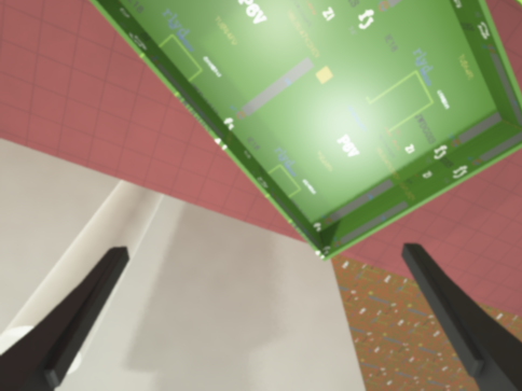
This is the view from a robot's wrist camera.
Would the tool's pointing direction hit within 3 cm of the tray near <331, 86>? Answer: nope
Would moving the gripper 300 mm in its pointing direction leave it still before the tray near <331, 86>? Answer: nope
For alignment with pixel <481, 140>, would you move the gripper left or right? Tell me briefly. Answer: The side of the gripper that pixel <481, 140> is on is the right.
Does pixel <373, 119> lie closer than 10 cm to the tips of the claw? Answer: nope
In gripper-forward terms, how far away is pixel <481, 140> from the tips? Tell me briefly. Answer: Measured along the approach axis, the fingertips are short of pixel <481, 140> by 0.208 m.
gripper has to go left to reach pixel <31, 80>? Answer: yep
